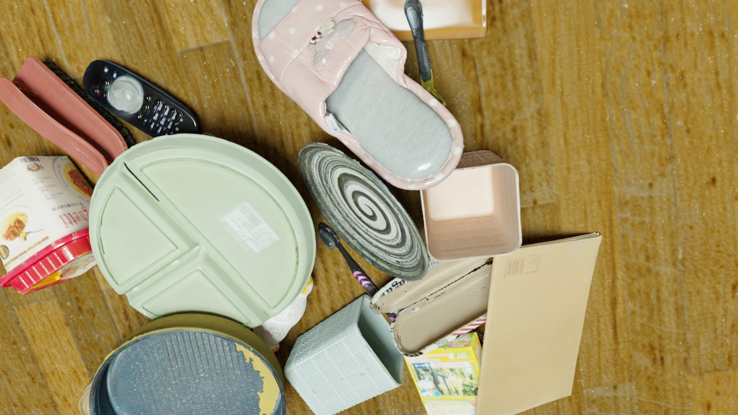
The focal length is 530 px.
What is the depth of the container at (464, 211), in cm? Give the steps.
Opposite edges: (471, 151), (471, 258)
Physical size ≈ 11.0 cm
Size in pixels = 258 − 151 = 107 px
Depth = focal length × physical size ÷ size in pixels = 530 × 11.0 ÷ 107 = 54.5 cm
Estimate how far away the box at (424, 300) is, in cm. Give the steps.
Opposite edges: (373, 310), (491, 265)
Physical size ≈ 14.2 cm
Size in pixels = √((491 − 373)² + (310 − 265)²) = 126 px
Depth = focal length × physical size ÷ size in pixels = 530 × 14.2 ÷ 126 = 59.7 cm
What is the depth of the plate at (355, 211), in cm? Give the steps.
Opposite edges: (307, 144), (417, 280)
Physical size ≈ 17.9 cm
Size in pixels = √((417 − 307)² + (280 − 144)²) = 175 px
Depth = focal length × physical size ÷ size in pixels = 530 × 17.9 ÷ 175 = 54.2 cm
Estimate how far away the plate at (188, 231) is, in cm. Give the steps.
Opposite edges: (89, 234), (315, 234)
Physical size ≈ 22.7 cm
Size in pixels = 315 − 89 = 226 px
Depth = focal length × physical size ÷ size in pixels = 530 × 22.7 ÷ 226 = 53.2 cm
